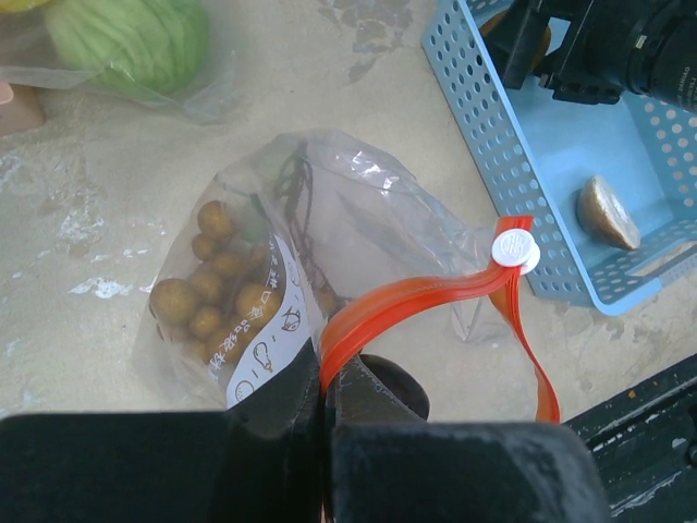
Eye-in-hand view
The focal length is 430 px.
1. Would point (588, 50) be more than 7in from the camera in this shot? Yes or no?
Yes
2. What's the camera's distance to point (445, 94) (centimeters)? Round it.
38
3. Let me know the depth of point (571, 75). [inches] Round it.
12
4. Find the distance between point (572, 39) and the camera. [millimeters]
288
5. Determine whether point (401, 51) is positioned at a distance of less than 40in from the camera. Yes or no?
Yes
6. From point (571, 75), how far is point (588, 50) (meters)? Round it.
0.02
